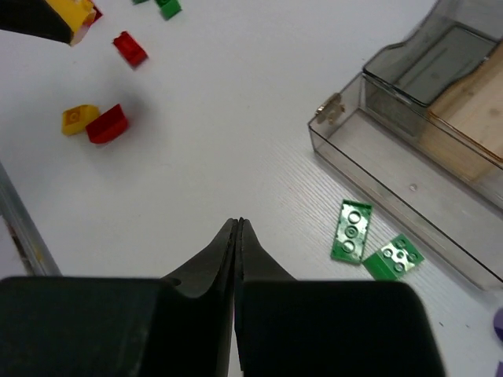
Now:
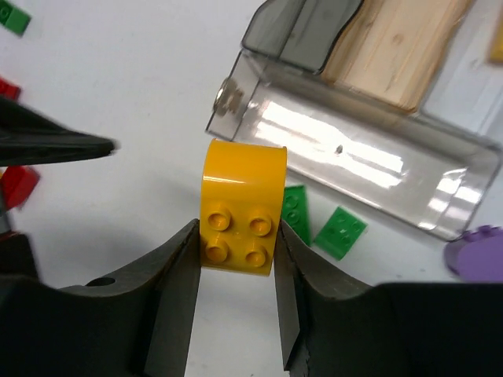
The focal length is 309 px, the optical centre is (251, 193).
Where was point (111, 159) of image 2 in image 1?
[199, 132]
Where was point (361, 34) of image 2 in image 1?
[462, 99]
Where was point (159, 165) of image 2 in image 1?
[241, 150]
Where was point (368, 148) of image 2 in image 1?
[442, 195]
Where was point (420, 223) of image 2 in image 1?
[477, 280]
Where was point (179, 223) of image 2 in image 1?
[239, 205]
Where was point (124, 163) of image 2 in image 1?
[210, 139]
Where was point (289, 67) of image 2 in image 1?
[401, 95]
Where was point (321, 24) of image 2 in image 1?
[427, 82]
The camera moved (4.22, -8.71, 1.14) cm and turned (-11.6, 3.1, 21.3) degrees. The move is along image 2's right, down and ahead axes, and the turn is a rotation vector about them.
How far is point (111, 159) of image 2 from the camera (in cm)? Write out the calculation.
Match in image 1: (199, 132)
Lens distortion: small
With the camera's turn undone = (199, 132) rotated by (11.6, -3.1, -21.3) degrees = (146, 92)
Disparity in y = 92 - 159 = -67 px
Pixels from centre = 92 - 193 = -101 px
Depth = (focal length × move down - pixels from centre × move ahead) / disparity = (309 × (-8.71) - (-101) × 1.14) / (-67) = (-2691.39 - (-115.14)) / (-67) = -2576.25 / (-67) = 38.5 cm
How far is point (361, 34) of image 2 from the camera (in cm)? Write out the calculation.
Match in image 1: (462, 99)
Lens distortion: small
With the camera's turn undone = (462, 99) rotated by (11.6, -3.1, -21.3) degrees = (397, -45)
Disparity in y = -45 - 34 = -79 px
Pixels from centre = -45 - 193 = -238 px
Depth = (focal length × move down - pixels from centre × move ahead) / disparity = (309 × (-8.71) - (-238) × 1.14) / (-79) = (-2691.39 - (-271.32)) / (-79) = -2420.07 / (-79) = 30.6 cm
